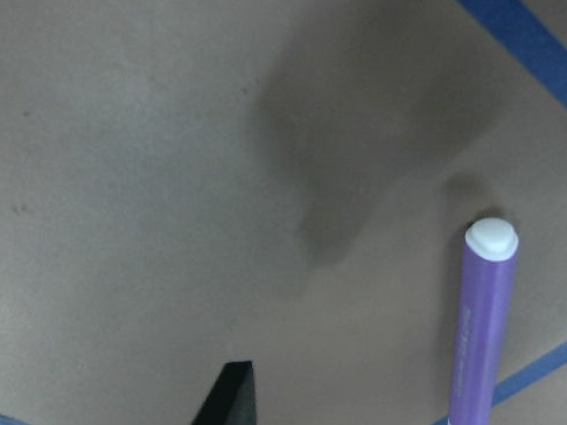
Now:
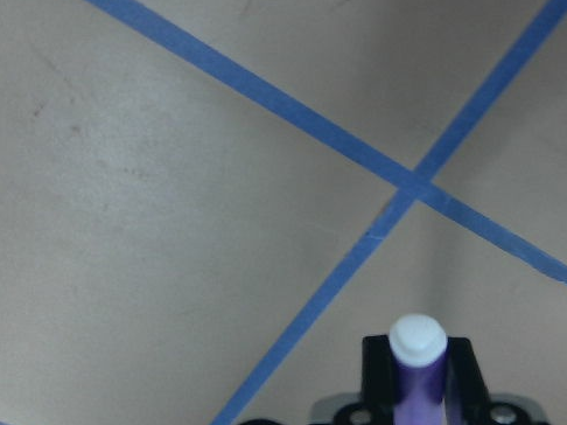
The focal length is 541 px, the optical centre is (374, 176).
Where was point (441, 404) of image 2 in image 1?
on the gripper
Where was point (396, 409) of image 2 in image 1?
on the gripper
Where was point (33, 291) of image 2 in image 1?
[177, 317]
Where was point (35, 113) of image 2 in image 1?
[245, 91]
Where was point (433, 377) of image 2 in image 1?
on the gripper
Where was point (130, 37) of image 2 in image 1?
out of view
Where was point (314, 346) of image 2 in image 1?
[510, 413]
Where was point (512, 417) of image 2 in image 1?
on the gripper
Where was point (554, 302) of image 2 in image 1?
out of view
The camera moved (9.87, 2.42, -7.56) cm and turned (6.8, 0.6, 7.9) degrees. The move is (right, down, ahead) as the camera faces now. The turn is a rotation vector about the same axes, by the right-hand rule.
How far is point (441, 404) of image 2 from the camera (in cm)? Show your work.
In image 1: it moves with the camera, so can't triangulate
Depth by eye: about 12.3 cm
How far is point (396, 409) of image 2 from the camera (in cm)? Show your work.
In image 1: it moves with the camera, so can't triangulate
Depth by eye: about 11.4 cm
